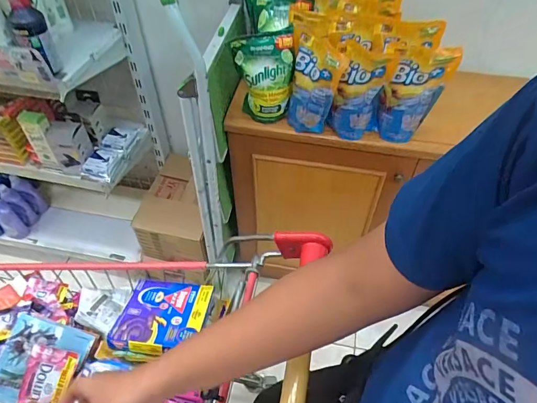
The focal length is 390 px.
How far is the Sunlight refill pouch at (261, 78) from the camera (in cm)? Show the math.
Opposite edges: (261, 33), (261, 122)
Actual size ≈ 20.8 cm
Apparent size = 122 - 33 = 89 px
Depth = focal length · actual size / apparent size = 390 · 20.8 / 89 = 91.1 cm
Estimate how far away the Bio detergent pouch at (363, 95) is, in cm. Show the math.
Opposite edges: (369, 50), (348, 140)
Actual size ≈ 21.0 cm
Apparent size = √((369 - 348)² + (140 - 50)²) = 92 px
Depth = focal length · actual size / apparent size = 390 · 21.0 / 92 = 89.0 cm
